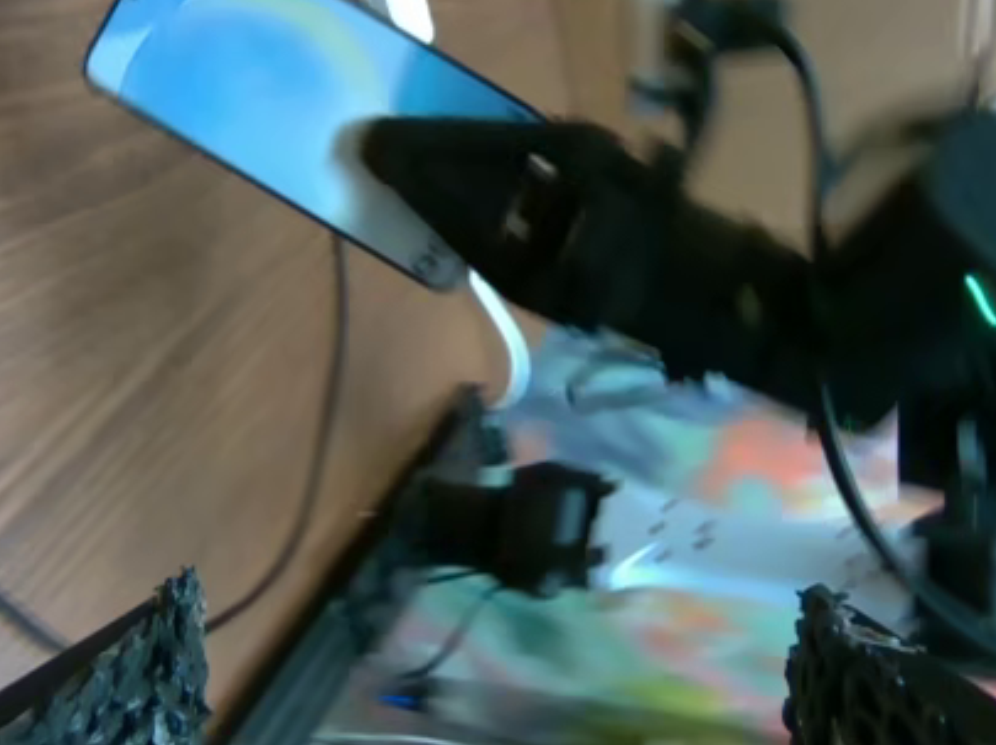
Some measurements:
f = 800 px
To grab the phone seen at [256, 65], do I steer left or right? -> left
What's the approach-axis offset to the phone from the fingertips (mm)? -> 225
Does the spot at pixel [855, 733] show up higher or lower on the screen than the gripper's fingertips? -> lower
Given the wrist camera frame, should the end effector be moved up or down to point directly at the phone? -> up
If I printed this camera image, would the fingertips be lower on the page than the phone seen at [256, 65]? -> yes
